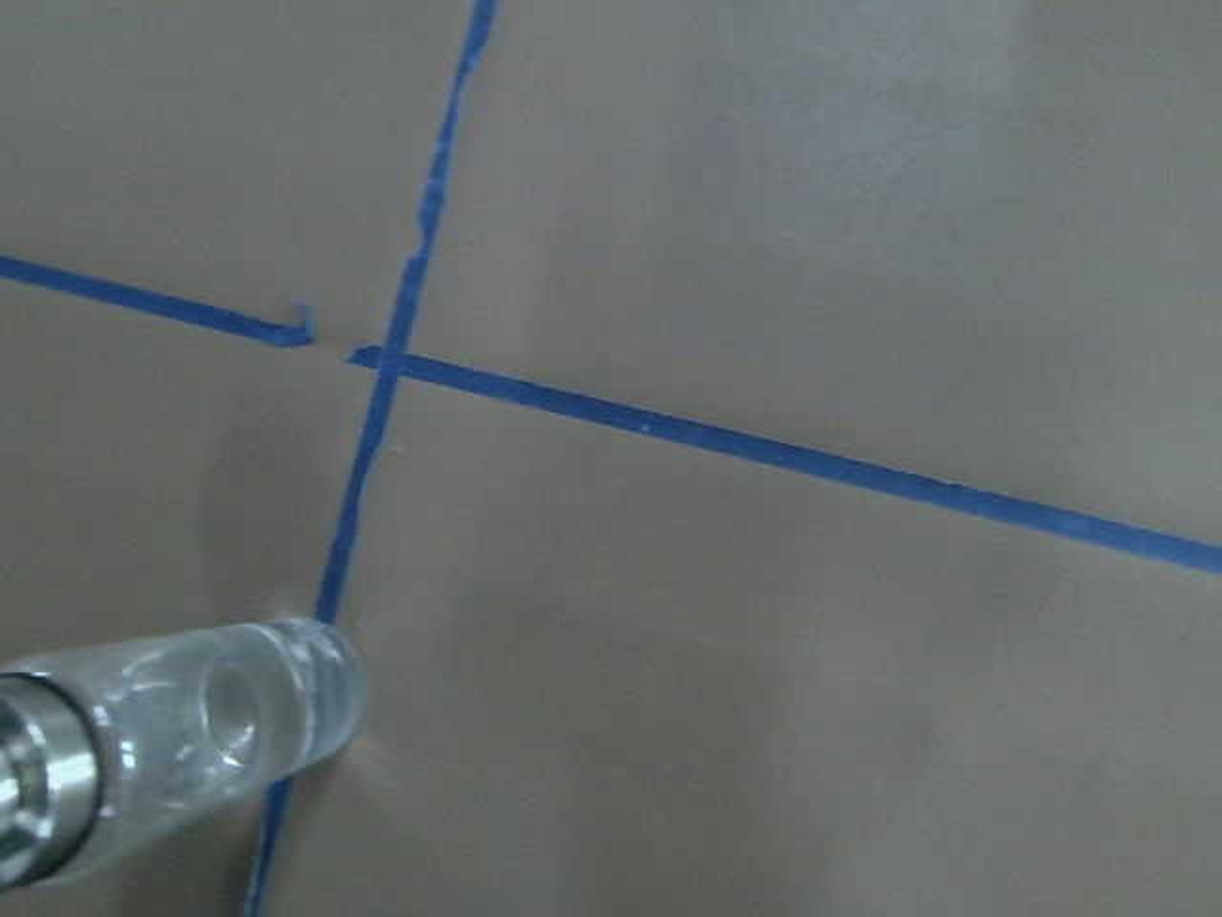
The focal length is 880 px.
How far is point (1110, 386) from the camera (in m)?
0.340
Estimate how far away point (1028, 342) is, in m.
0.345
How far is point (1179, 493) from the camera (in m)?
0.334
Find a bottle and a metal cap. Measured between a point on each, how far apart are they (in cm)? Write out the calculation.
Bottle: pixel (111, 734), depth ≈ 24.5 cm
Metal cap: pixel (48, 759), depth ≈ 22.5 cm
Gap across the image ≈ 0.5 cm
Depth gap = 24.5 − 22.5 = 2.0 cm
Straight-line distance = √(gap across the image² + depth gap²) = √(0.5² + 2.0²) = 2.1 cm
